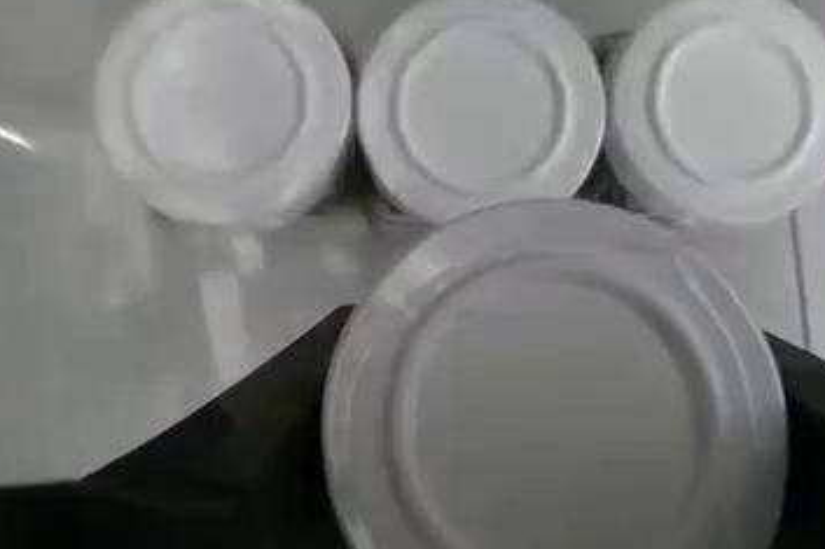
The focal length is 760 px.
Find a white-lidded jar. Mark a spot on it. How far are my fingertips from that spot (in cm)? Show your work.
Where the fingertips would meet: at (533, 335), depth ≈ 10.9 cm
White-lidded jar: at (225, 78), depth ≈ 13.3 cm
Ahead = object depth - fingertip depth = 13.3 - 10.9 = 2.4 cm
Right of the fingertips ≈ -5.2 cm
Down from the fingertips ≈ -4.1 cm
Distance = √(ahead² + right² + down²) = √(2.4² + (-5.2)² + (-4.1)²) = 7.0 cm
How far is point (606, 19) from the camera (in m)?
0.256
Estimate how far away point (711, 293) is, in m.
0.076
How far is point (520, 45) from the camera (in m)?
0.138
